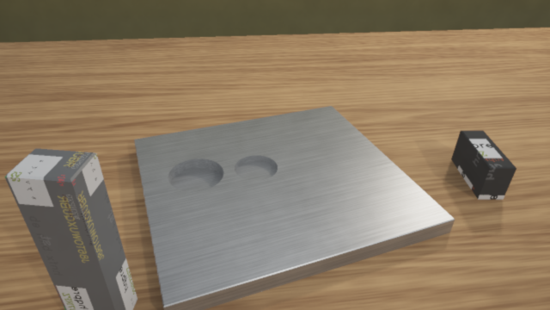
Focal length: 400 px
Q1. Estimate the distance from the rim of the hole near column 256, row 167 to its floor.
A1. approximately 0.2 inches

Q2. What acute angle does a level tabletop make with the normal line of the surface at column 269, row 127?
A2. approximately 90 deg

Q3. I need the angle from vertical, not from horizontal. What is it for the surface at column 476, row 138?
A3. approximately 90 deg

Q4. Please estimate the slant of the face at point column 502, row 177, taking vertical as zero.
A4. approximately 0 deg

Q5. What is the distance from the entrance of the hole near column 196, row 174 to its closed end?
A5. approximately 0.4 inches

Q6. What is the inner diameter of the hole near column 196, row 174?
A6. approximately 1.6 inches

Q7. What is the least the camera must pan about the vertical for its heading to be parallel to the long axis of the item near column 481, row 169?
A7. approximately 2 deg

